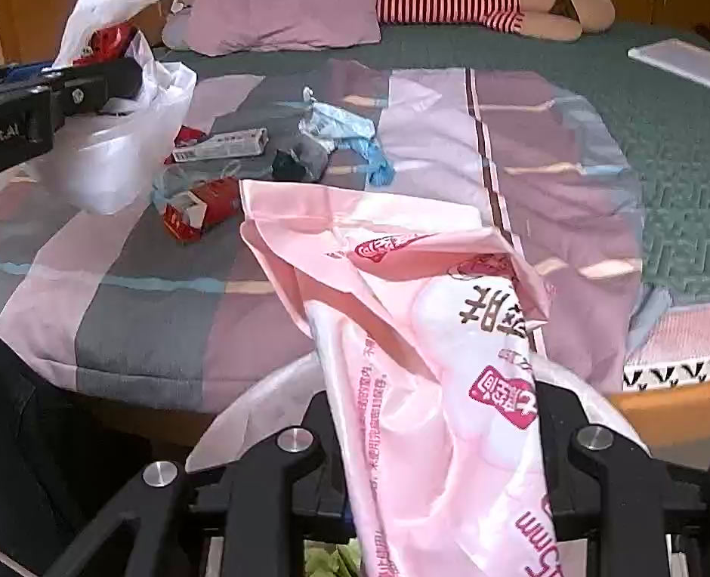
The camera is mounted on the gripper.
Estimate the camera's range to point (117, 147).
159 millimetres.
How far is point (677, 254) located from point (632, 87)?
547 millimetres or so.
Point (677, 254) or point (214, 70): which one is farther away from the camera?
Point (214, 70) is more distant.
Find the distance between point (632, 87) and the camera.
Its depth is about 752 millimetres.
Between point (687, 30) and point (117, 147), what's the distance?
roughly 1877 millimetres
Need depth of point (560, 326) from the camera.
Roughly 360 millimetres.
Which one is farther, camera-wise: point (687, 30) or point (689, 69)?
Point (687, 30), by depth.
